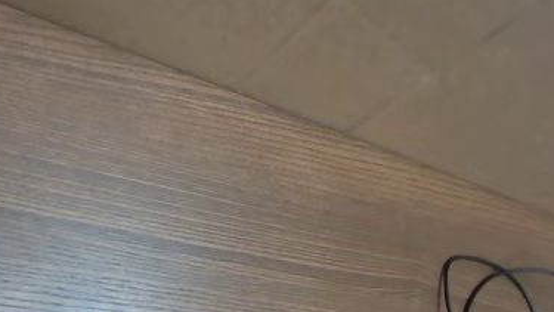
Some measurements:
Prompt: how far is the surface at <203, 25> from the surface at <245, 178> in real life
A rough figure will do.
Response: 14 cm

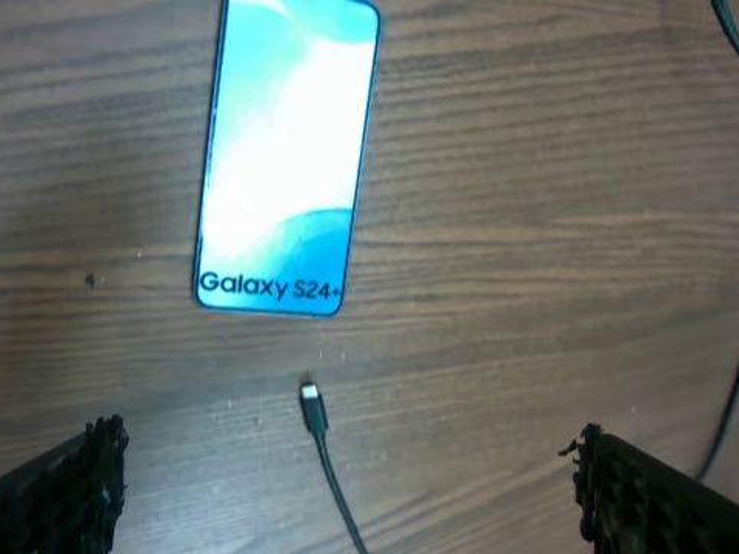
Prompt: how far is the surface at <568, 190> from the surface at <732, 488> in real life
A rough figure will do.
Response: 31 cm

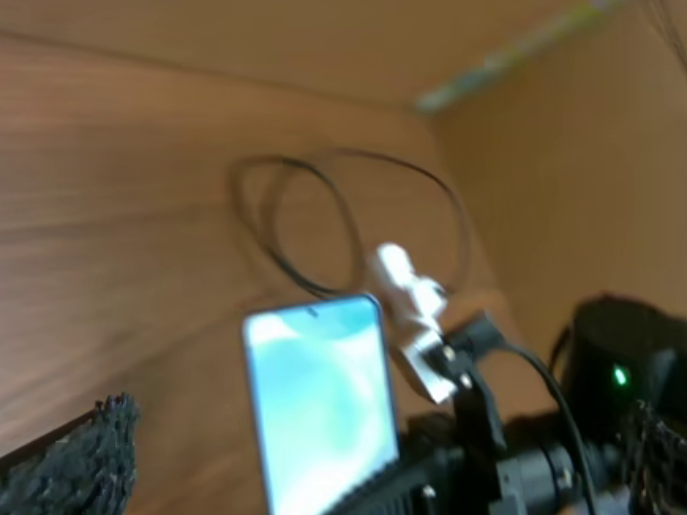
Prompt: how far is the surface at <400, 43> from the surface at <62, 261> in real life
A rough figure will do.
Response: 52 cm

